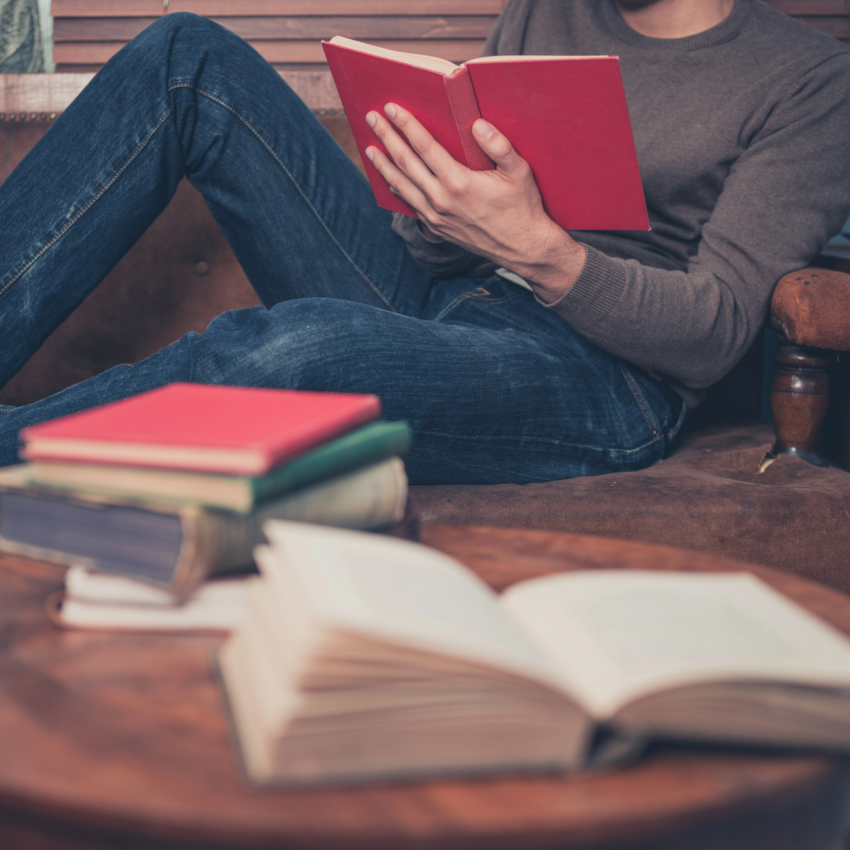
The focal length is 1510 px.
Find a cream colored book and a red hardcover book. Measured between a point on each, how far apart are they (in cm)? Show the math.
Cream colored book: at (523, 662), depth ≈ 61.2 cm
Red hardcover book: at (201, 428), depth ≈ 74.9 cm
Offset in the image plane ≈ 17.7 cm
Depth offset = 74.9 - 61.2 = 13.7 cm
Distance = sqrt(offset in the image plane^2 + depth offset^2) = sqrt(17.7^2 + 13.7^2) = 22.4 cm
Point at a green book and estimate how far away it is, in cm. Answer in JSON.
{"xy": [221, 483], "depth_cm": 71.6}
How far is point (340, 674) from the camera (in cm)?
60.3
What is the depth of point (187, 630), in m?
0.765
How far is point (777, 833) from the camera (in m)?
0.628
